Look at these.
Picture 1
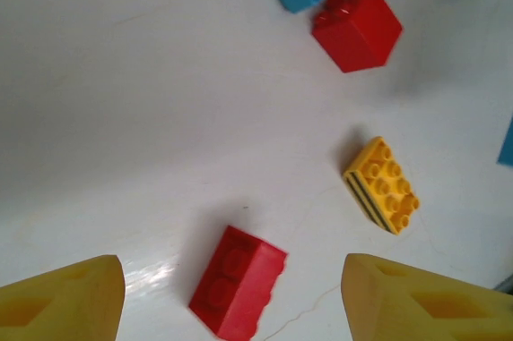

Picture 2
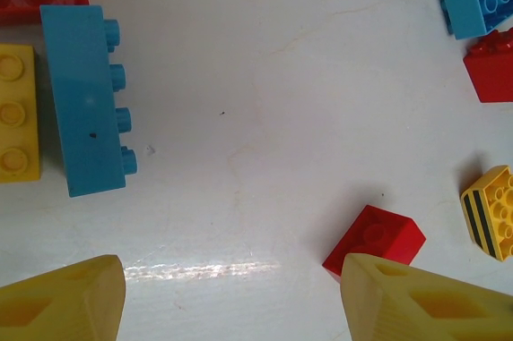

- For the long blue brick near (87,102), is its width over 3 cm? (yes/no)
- no
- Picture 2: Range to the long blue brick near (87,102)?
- It's about 11.8 cm away.
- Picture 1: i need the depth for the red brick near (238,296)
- Somewhere near 16.0 cm.
